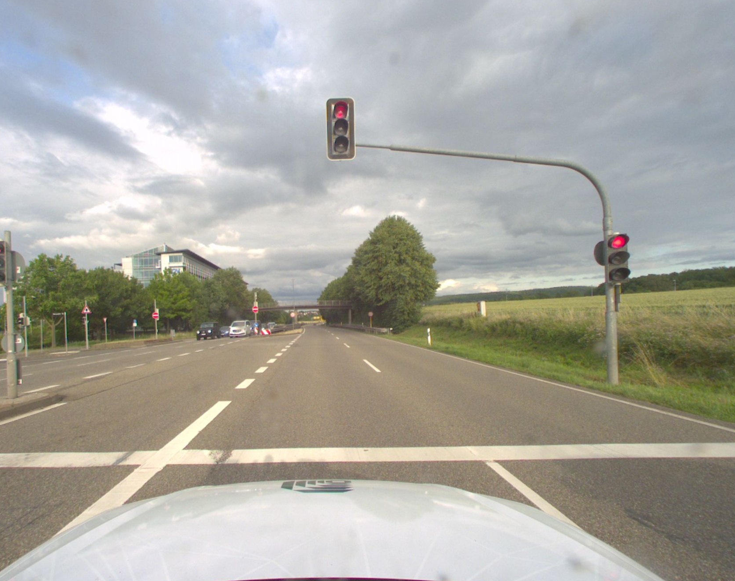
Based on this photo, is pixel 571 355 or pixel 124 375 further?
pixel 571 355

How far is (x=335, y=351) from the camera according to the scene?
68.8ft

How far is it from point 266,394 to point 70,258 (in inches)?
1925

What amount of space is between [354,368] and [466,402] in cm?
600

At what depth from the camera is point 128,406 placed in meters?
7.27

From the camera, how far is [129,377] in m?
11.4

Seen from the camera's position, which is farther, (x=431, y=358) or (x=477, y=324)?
(x=477, y=324)

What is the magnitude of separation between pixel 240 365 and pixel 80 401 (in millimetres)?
6959

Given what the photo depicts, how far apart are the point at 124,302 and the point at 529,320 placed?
5021 cm

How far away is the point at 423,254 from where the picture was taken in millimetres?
49495

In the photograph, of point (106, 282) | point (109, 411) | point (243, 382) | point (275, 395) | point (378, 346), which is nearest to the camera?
point (109, 411)

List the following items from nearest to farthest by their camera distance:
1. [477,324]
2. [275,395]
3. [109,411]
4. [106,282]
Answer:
1. [109,411]
2. [275,395]
3. [477,324]
4. [106,282]

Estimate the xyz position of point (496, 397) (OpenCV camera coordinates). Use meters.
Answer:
(2.42, 2.05, 8.48)

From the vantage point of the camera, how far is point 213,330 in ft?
151

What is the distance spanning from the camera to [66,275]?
144ft

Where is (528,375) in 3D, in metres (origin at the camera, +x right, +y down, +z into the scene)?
(4.17, 2.23, 11.83)

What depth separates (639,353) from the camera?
45.9 ft

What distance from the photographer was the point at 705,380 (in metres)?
11.5

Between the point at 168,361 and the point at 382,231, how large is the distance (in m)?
34.5

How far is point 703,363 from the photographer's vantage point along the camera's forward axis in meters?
12.3

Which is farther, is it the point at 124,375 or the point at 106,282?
the point at 106,282

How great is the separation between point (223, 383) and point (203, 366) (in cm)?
475

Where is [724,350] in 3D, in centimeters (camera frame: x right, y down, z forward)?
(861, 150, 1168)
